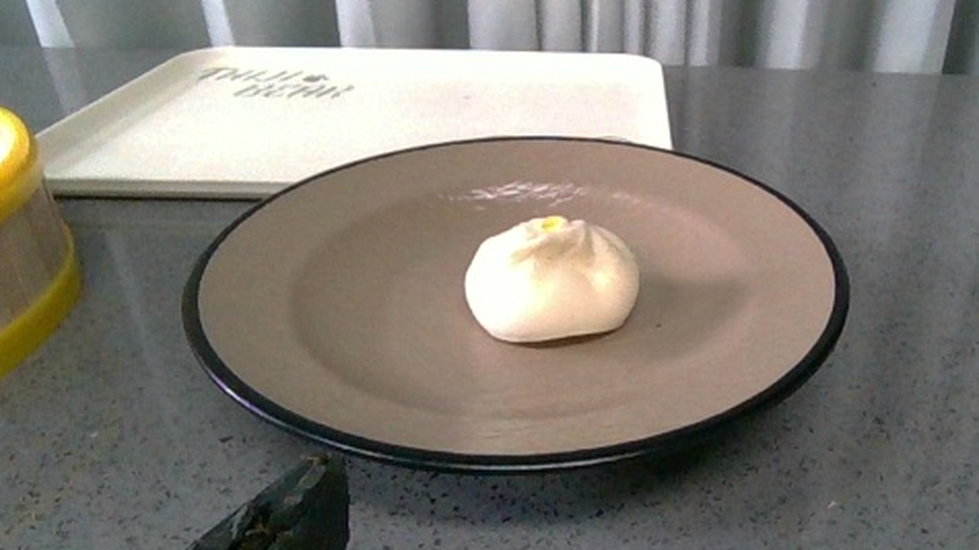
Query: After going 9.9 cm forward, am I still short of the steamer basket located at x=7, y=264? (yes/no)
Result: Yes.
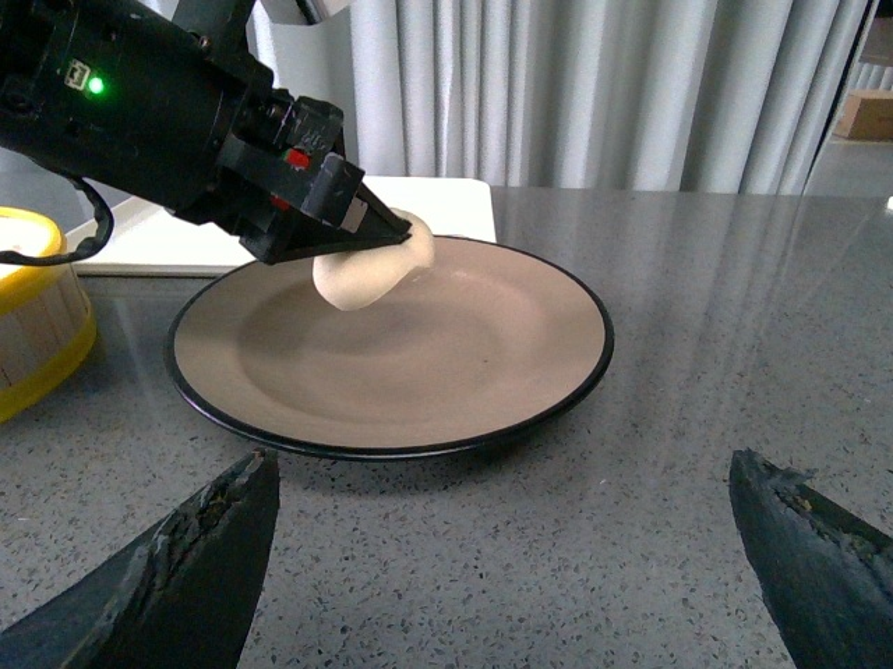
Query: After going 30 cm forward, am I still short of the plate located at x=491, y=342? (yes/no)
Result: No.
